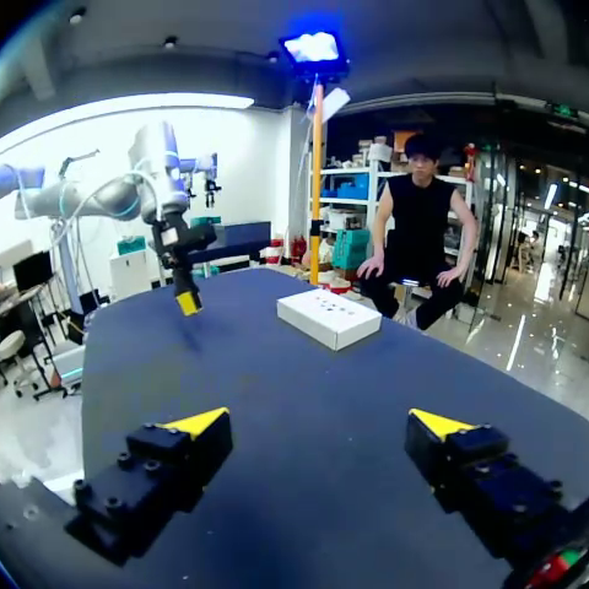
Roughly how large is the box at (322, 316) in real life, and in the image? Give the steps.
Physical span ~ 22.4 cm
Edge pixels: (279, 299), (369, 335)
Apparent span = sqrt((369 - 279)**2 + (335 - 299)**2) = 97 px
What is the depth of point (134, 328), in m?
0.54
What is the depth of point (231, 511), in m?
0.20
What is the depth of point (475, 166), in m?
1.75
